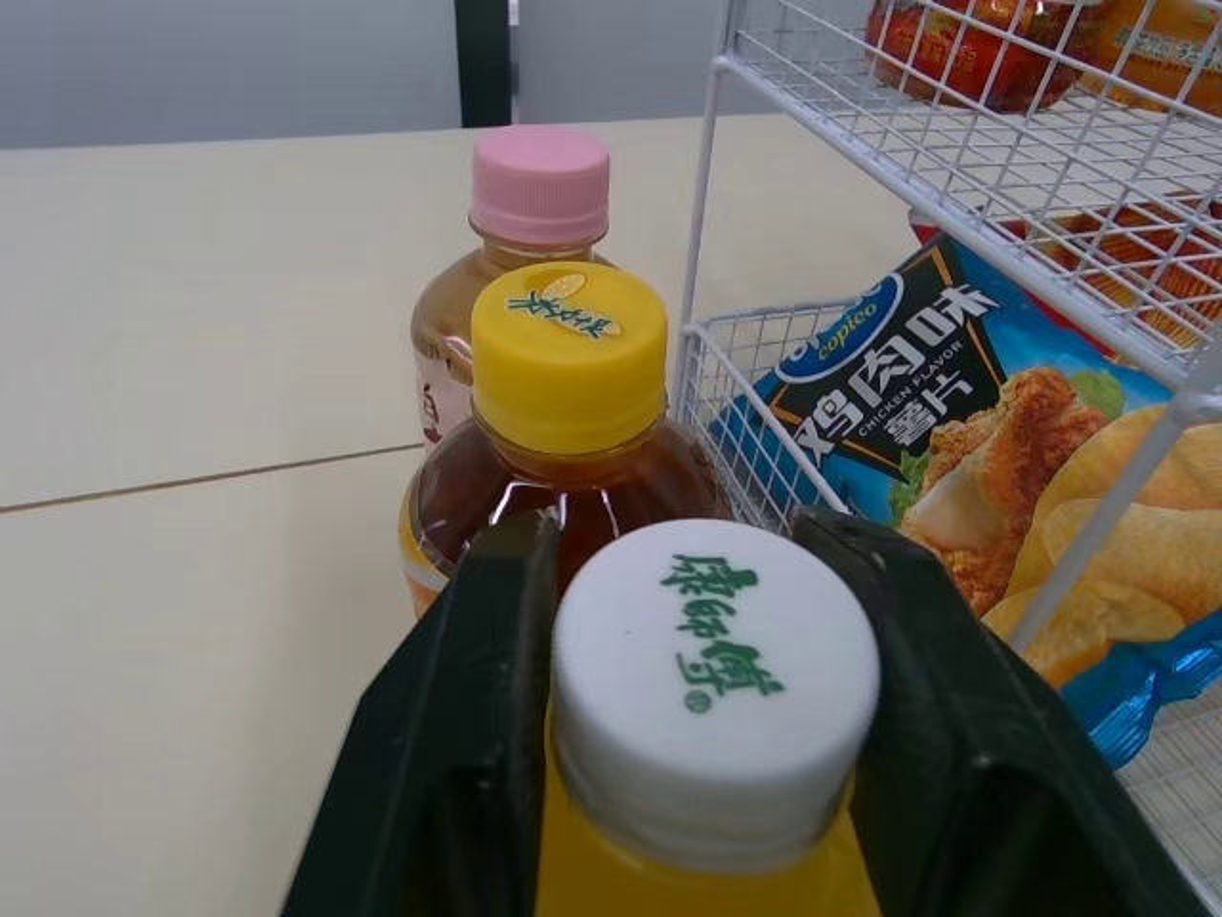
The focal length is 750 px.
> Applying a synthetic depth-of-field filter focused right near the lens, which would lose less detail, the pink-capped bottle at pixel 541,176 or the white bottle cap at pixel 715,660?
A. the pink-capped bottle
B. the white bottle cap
B.
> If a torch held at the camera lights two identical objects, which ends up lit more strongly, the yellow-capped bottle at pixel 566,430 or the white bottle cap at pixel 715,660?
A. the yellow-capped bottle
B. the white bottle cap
B.
